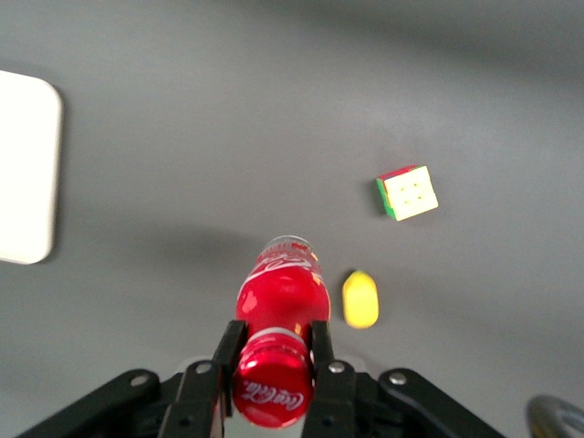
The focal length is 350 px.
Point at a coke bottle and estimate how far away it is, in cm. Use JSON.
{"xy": [281, 292], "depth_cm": 16.0}
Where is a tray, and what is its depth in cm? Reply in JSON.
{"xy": [26, 174], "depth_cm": 49.3}
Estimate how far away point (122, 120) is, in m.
0.48
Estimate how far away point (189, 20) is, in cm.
45.8
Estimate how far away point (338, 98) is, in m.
0.47
